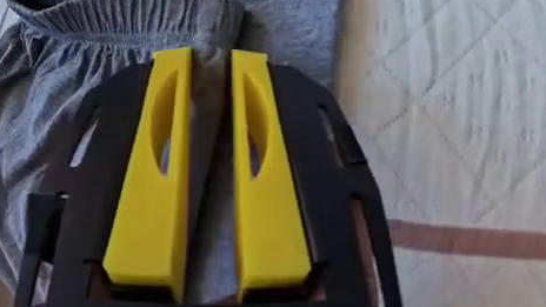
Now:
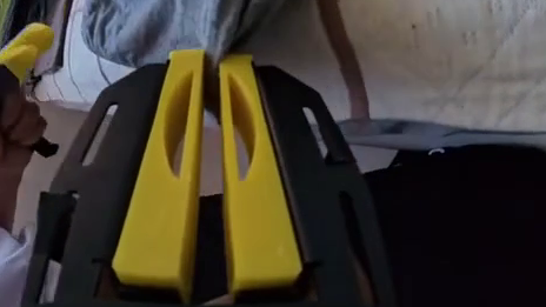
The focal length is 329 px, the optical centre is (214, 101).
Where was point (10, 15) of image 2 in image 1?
out of view
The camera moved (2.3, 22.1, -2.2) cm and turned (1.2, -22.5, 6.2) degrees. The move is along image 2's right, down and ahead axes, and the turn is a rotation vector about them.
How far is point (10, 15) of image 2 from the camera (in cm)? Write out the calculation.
In image 1: out of view, so can't triangulate
Estimated depth ≈ 90.3 cm
